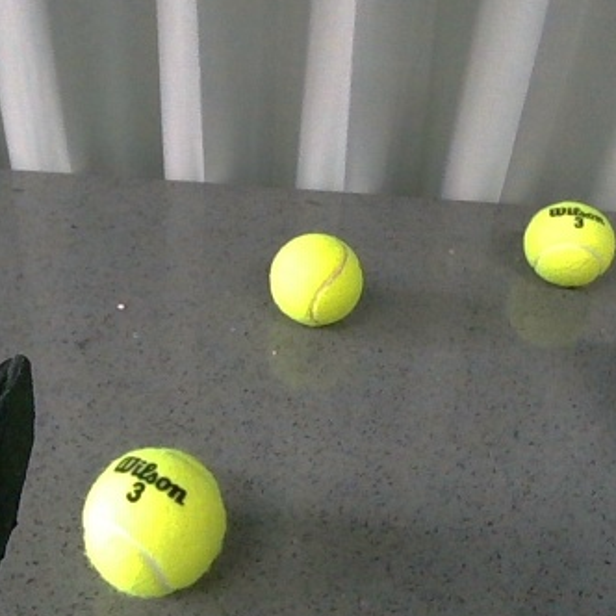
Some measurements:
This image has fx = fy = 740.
Would you mind estimating how wide the ball is (millimeters)? A rough figure will do. Format: JSON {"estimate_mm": 67}
